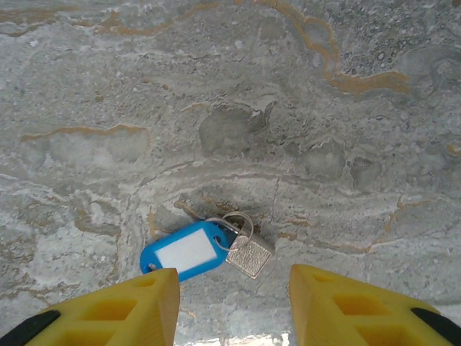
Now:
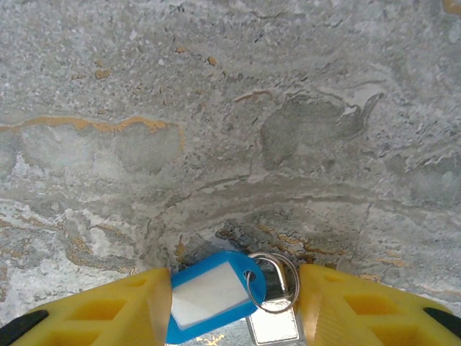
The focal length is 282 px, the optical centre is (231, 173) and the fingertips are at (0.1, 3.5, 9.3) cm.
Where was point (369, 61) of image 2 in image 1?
[264, 81]
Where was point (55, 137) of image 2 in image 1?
[70, 140]
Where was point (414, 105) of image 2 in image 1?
[298, 108]
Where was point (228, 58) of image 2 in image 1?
[175, 84]
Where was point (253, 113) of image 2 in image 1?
[193, 119]
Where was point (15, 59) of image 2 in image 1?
[48, 92]
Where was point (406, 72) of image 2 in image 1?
[289, 86]
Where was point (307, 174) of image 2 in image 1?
[232, 159]
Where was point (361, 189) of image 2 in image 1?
[271, 168]
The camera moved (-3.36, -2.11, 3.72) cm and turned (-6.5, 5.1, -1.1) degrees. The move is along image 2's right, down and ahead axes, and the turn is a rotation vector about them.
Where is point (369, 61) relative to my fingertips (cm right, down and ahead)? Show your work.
Match in image 1: (264, 81)
Lens distortion: small
Without the rotation = (264, 81) rotated by (6.5, -5.1, 1.1) degrees = (242, 45)
Disparity in x = 242 - 369 = -127 px
Pixels from centre = 242 - 231 = 11 px
Depth = (focal length * move right - pixels from centre * move ahead) / disparity = (282 * (-3.36) - 11 * 3.72) / (-127) = (-947.52 - 40.92) / (-127) = -988.44 / (-127) = 7.8 cm
Right of the camera = (x - centre x) * depth / focal length = (369 - 231) * 7.8 / 282 = 3.8 cm
Down from the camera = (y - centre y) * depth / focal length = (61 - 173) * 7.8 / 282 = -3.1 cm
Offset = (right, down, depth) - fingertips = (3.8, -3.1, 7.8) - (0.1, 3.5, 9.3) = (3.7, -6.6, -1.5) cm
Would closing now pinch that exact spot? no
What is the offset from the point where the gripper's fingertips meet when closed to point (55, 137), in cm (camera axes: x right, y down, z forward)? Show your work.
Match in image 1: (70, 140)
Lens distortion: small
Without the rotation = (70, 140) rotated by (6.5, -5.1, 1.1) degrees = (32, 100)
Disparity in y = 100 - 137 = -37 px
Pixels from centre = 100 - 173 = -73 px
Depth = (focal length * move down - pixels from centre * move ahead) / disparity = (282 * (-2.11) - (-73) * 3.72) / (-37) = (-595.02 - (-271.56)) / (-37) = -323.46 / (-37) = 8.7 cm
Right of the camera = (x - centre x) * depth / focal length = (55 - 231) * 8.7 / 282 = -5.4 cm
Down from the camera = (y - centre y) * depth / focal length = (137 - 173) * 8.7 / 282 = -1.1 cm
Offset = (right, down, depth) - fingertips = (-5.4, -1.1, 8.7) - (0.1, 3.5, 9.3) = (-5.5, -4.6, -0.6) cm
Would closing now pinch that exact spot? no
